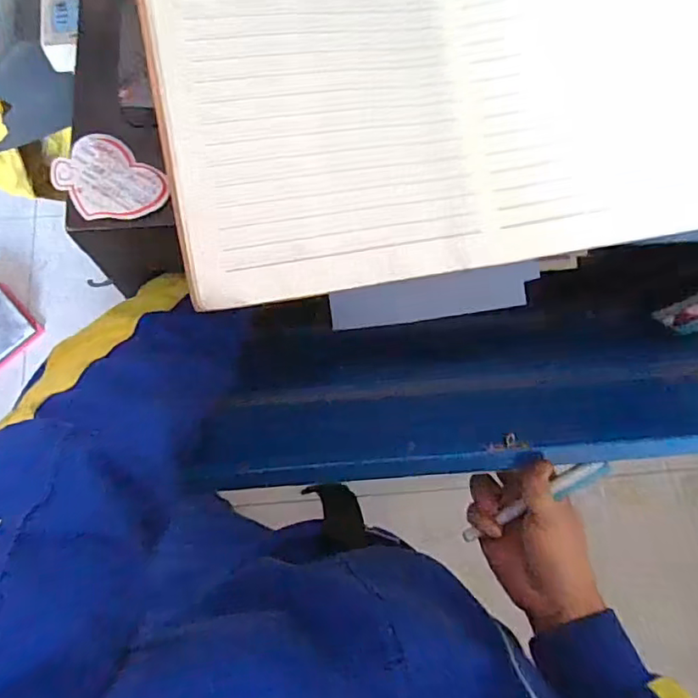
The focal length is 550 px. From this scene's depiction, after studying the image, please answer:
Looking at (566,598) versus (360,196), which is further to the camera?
(566,598)

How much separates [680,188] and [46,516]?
39.7 cm

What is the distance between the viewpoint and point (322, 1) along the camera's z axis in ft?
0.947

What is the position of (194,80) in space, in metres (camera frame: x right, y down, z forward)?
(-0.081, -0.140, 0.266)

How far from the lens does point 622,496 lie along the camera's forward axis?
147.5 cm

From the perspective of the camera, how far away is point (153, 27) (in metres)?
0.255

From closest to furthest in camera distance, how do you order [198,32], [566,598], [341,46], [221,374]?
[198,32]
[341,46]
[221,374]
[566,598]

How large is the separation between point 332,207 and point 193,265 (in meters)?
0.082

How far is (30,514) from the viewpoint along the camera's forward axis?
221mm

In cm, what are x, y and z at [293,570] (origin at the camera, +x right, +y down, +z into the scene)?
(-3.8, 13.4, 35.7)

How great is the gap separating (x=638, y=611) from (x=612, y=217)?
1.485 meters

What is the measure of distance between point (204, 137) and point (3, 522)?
0.197 m

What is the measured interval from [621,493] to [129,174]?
1.464 m

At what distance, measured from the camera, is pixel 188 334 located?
0.378 meters

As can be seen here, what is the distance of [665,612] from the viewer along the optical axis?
1.539 meters

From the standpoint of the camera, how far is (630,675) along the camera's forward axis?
16.87 inches

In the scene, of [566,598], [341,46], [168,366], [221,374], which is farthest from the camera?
[566,598]

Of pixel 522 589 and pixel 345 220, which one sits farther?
pixel 522 589

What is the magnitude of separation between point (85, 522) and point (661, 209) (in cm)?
37.1

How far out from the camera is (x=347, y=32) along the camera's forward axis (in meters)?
0.295

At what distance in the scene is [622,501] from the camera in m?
1.471

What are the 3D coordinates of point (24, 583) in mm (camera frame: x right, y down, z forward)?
(-126, 89, 208)

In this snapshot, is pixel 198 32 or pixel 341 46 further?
pixel 341 46
